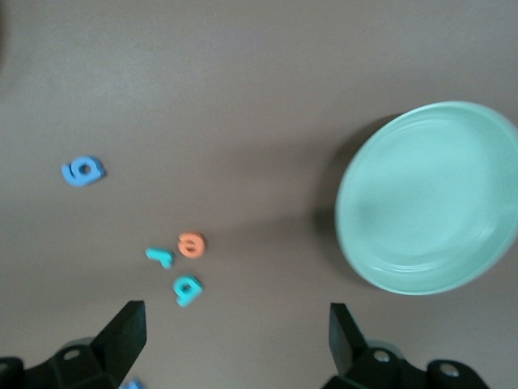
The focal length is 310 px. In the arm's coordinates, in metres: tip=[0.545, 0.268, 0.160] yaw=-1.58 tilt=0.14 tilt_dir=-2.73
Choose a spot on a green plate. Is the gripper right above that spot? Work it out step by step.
Green plate: at (426, 202)
Going straight down, the gripper lands at: (239, 215)
Offset right in the image ≈ 0.198 m
Offset up in the image ≈ 0.010 m
Image right, in the arm's axes = (cos(yaw), sin(yaw)) = (cos(-1.58), sin(-1.58)) = (-0.009, -1.000)
Image up, in the arm's axes = (-sin(yaw), cos(yaw)) = (1.000, -0.009)
Move = offset right × image right + offset up × image up = 0.198 × (-0.009, -1.000) + 0.010 × (1.000, -0.009) = (0.008, -0.198) m
Goal = tip + move = (0.545, 0.268) + (0.008, -0.198) = (0.553, 0.070) m
Length of the move = √(0.008² + (-0.198)²) = 0.198 m
Lined up (within 0.02 m)? 0.198 ≥ 0.02, so no
